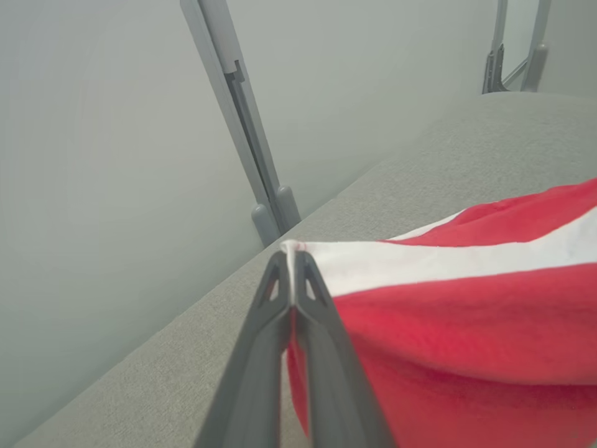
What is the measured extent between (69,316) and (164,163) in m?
0.276

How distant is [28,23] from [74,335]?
1.432 ft

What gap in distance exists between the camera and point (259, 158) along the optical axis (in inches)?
24.22

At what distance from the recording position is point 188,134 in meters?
0.489

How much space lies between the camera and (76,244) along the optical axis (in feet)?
1.433

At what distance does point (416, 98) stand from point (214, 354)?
0.858 metres

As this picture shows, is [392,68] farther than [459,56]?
No

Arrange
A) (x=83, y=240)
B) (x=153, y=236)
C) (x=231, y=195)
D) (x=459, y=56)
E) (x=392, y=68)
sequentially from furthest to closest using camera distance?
1. (x=459, y=56)
2. (x=392, y=68)
3. (x=231, y=195)
4. (x=153, y=236)
5. (x=83, y=240)

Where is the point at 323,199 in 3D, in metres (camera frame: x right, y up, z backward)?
(0.065, 0.062, -0.780)

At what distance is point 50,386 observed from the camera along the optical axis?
0.476 meters

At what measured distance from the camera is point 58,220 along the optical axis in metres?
0.410

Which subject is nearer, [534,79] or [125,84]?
[125,84]

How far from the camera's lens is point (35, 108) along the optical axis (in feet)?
1.155

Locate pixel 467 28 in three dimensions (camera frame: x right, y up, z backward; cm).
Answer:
(49.8, 57.7, -86.8)

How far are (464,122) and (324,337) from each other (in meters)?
0.493

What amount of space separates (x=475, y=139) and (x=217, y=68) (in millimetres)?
402

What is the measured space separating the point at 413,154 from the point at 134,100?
1.310 feet

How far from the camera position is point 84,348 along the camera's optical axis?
1.628 ft

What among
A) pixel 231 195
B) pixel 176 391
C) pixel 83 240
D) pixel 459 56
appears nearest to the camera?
pixel 176 391

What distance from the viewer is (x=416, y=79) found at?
819mm

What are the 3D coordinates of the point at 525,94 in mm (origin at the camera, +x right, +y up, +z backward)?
(370, 211, -482)

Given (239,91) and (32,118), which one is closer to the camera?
(32,118)

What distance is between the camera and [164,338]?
0.296 meters
